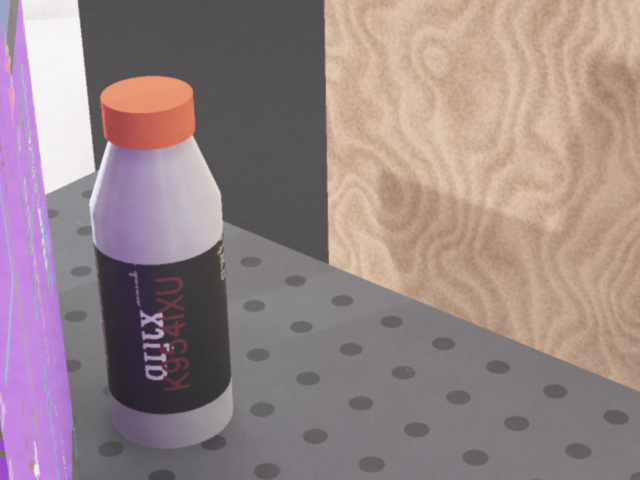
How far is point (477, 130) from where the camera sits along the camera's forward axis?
2.611 feet

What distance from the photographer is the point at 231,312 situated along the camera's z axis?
1.969 feet

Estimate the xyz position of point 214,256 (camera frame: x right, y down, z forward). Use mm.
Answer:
(-36, 6, 496)

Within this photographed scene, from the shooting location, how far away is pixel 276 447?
1.707 feet

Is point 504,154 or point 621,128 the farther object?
point 504,154

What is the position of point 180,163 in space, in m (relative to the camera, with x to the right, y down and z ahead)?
(-0.046, -0.025, 0.478)

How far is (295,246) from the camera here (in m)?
1.73

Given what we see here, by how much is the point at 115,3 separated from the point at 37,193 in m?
1.39

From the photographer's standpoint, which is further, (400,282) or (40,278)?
(400,282)

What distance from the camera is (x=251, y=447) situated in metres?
0.52

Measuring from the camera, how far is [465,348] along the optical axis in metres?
0.57

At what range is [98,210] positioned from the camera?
486 mm

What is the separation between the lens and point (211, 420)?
20.58 inches

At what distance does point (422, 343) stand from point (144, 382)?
0.12 metres

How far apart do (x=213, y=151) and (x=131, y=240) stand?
4.236 ft

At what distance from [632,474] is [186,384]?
15.7cm

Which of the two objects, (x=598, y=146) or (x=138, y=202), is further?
(x=598, y=146)
